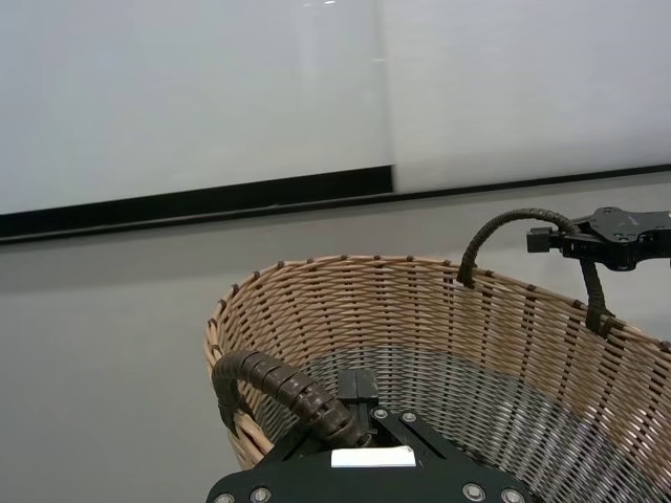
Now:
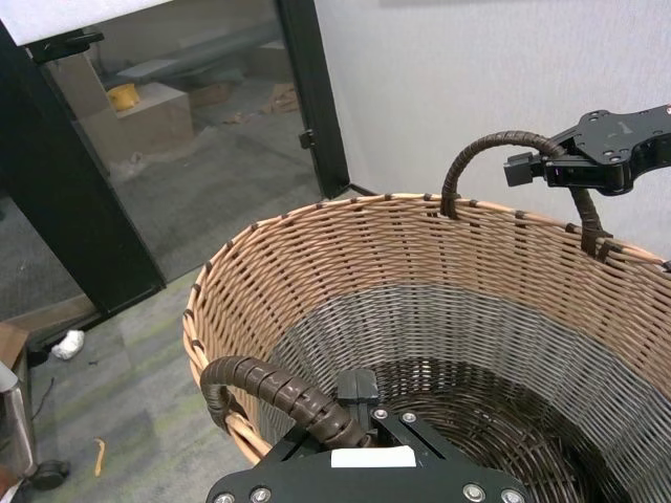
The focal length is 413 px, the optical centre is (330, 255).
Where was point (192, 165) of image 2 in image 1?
hidden
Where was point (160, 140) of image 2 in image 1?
hidden
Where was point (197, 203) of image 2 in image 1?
hidden
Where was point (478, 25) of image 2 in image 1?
hidden
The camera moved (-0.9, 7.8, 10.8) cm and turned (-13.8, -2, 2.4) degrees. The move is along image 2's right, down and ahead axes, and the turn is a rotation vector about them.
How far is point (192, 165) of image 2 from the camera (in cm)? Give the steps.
Match in image 1: hidden, so can't triangulate
Depth: about 178.7 cm
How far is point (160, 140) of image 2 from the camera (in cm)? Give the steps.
Match in image 1: hidden, so can't triangulate
Depth: about 166.7 cm
